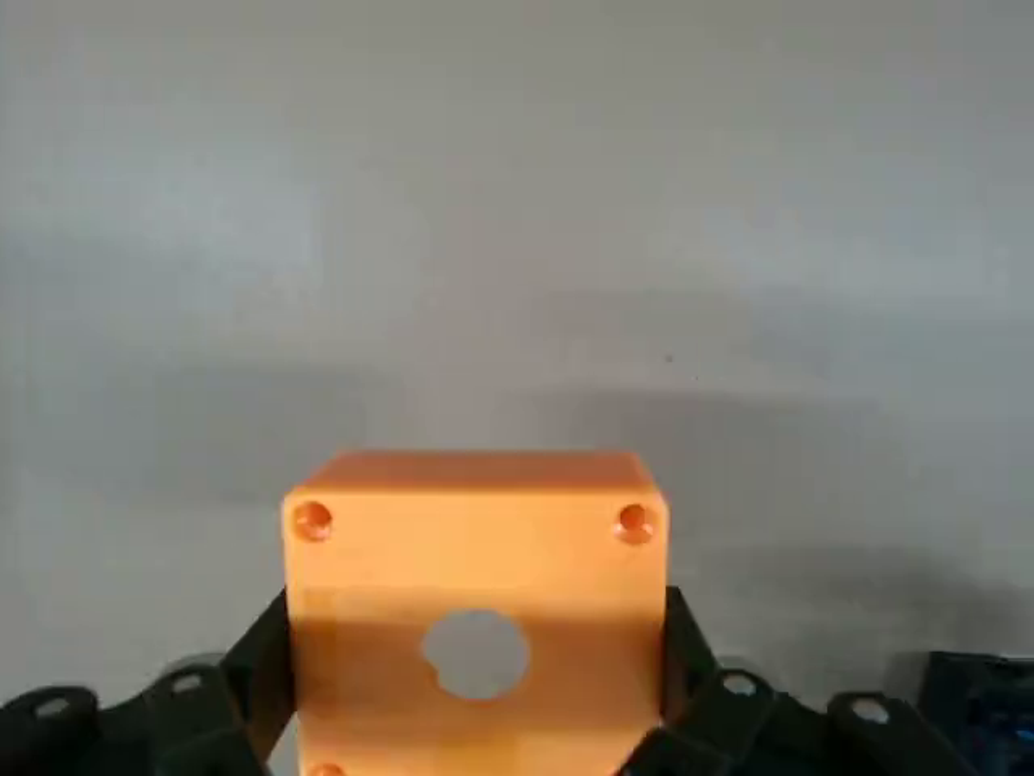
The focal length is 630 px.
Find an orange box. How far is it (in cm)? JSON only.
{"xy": [399, 540], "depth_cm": 12.3}
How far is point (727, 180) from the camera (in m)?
0.318
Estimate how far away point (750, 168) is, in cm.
31.7
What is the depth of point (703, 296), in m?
0.329
